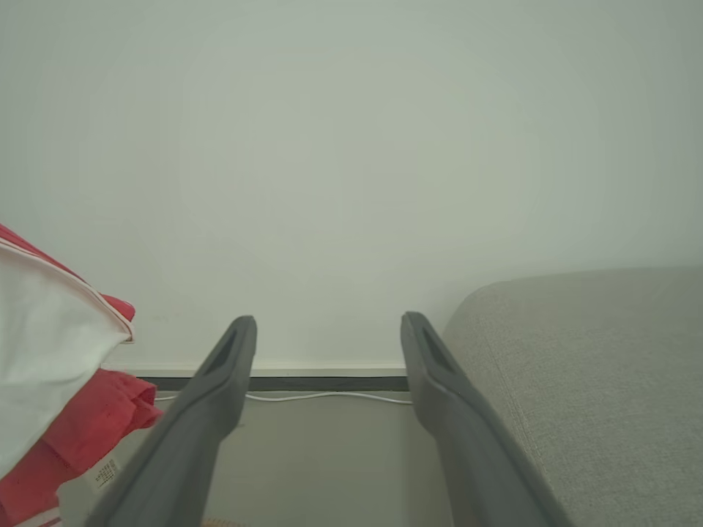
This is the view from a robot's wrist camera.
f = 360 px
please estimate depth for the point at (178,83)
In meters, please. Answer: Around 0.54 m.
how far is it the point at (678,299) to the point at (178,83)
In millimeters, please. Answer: 692 mm
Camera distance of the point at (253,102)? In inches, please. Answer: 22 in from the camera.
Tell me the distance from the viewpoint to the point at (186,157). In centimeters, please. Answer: 59 cm.
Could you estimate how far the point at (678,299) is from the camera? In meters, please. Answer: Maybe 0.38 m.
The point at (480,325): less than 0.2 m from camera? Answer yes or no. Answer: no
